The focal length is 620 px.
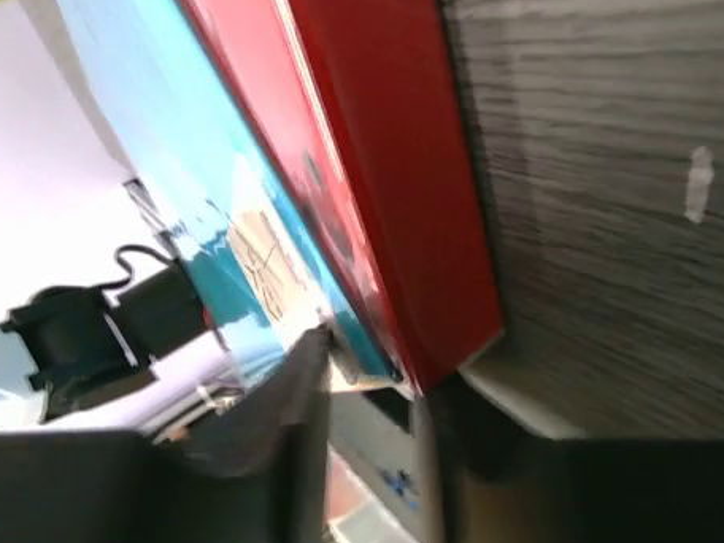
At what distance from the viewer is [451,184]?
0.305 feet

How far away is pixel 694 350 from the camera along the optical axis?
0.242 ft

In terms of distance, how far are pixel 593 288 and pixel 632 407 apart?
0.070 feet

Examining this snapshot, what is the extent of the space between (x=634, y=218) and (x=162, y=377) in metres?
0.829

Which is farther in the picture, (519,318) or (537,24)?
(519,318)

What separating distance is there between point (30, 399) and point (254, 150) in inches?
14.72

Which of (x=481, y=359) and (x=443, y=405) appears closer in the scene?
(x=443, y=405)

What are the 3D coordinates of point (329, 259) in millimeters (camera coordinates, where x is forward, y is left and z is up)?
(115, 6, 2)

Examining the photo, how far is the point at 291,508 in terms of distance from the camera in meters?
0.085

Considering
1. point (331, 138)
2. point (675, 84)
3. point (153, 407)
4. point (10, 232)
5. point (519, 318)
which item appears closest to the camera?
point (675, 84)

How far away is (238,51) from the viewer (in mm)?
106

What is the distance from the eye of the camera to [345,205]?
0.092 meters

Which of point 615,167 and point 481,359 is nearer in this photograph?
point 615,167

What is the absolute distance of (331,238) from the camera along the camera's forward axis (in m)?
0.108

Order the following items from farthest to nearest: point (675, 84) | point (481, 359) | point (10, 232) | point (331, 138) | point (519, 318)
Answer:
1. point (10, 232)
2. point (481, 359)
3. point (519, 318)
4. point (331, 138)
5. point (675, 84)

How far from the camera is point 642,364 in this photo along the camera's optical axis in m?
0.084

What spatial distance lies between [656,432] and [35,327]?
44.6 cm

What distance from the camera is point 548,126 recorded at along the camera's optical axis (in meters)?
0.074

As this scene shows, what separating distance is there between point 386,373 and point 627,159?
6.5cm

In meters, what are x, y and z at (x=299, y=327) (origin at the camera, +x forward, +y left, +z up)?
(0.165, 0.016, -0.015)

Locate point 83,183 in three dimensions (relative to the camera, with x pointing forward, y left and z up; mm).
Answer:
(739, 326, 103)

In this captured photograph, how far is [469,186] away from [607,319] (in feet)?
0.092

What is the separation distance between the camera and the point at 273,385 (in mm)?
107
